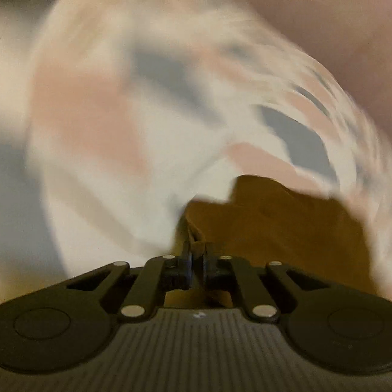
- In this picture, how far from the camera is the blurred checked quilt seen at [107, 126]?
A: 93 mm
B: 45 mm
C: 21 mm
D: 194 mm
- D
- Which is nearer in depth, the brown garment seen at [288, 229] or the spot at [320, 185]?
A: the brown garment seen at [288, 229]
B: the spot at [320, 185]
- A
- Which one's further back, the spot at [341, 300] or the spot at [59, 258]?
A: the spot at [341, 300]
B: the spot at [59, 258]
- B
- Report the depth value at the spot at [207, 313].
A: 62 mm
B: 38 mm
- A
- Which is closer to where the photo was taken from, the spot at [135, 50] or the spot at [132, 106]?
A: the spot at [135, 50]
B: the spot at [132, 106]
- B
- What distance separates the spot at [293, 363] from the camera?
A: 60 mm
B: 91 mm
C: 39 mm
- C
